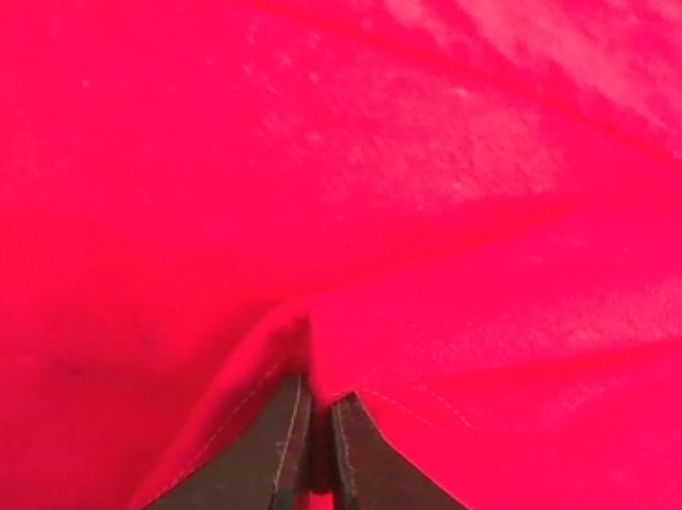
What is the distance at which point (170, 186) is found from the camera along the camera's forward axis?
169mm

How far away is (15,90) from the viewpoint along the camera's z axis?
16.7 cm

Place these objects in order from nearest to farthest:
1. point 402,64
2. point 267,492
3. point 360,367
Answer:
point 267,492 → point 360,367 → point 402,64

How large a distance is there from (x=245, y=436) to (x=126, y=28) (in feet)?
0.361

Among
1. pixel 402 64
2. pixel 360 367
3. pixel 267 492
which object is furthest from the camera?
pixel 402 64

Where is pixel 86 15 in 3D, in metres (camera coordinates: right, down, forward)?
(-0.060, -0.056, 0.171)

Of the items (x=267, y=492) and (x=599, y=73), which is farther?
(x=599, y=73)

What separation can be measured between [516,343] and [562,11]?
8.7 centimetres

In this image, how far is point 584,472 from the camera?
0.564 ft

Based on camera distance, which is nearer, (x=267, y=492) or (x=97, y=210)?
(x=267, y=492)

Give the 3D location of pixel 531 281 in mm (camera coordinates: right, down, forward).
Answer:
(45, 6, 169)

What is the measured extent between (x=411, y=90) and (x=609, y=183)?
0.053m

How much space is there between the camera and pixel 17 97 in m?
0.167

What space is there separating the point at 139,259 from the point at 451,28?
0.306 ft

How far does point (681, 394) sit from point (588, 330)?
0.036m

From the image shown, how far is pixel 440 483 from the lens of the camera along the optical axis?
165 millimetres

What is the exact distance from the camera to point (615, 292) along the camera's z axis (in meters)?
0.170

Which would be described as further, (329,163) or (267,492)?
(329,163)

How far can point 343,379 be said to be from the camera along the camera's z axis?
15.8 cm

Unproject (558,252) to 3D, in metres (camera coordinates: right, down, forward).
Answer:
(0.052, 0.000, 0.172)

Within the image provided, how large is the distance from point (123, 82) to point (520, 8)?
0.327 ft

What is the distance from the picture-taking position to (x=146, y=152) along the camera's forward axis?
0.557ft

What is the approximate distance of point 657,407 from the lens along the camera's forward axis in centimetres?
17.7
